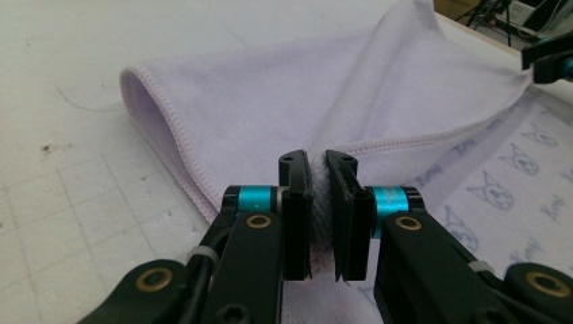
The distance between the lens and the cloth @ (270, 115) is 19.0 cm.
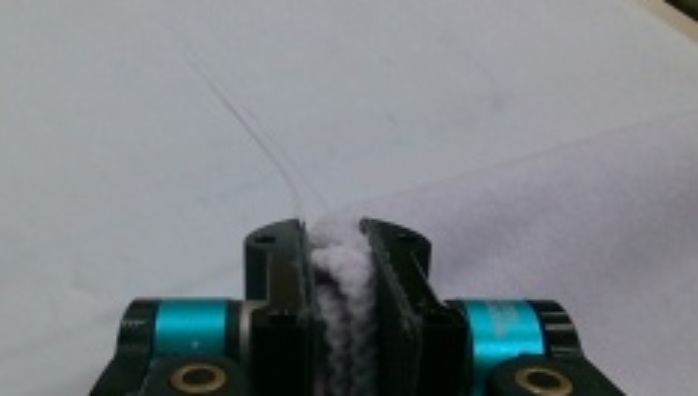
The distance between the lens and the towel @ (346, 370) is 9.0 cm.
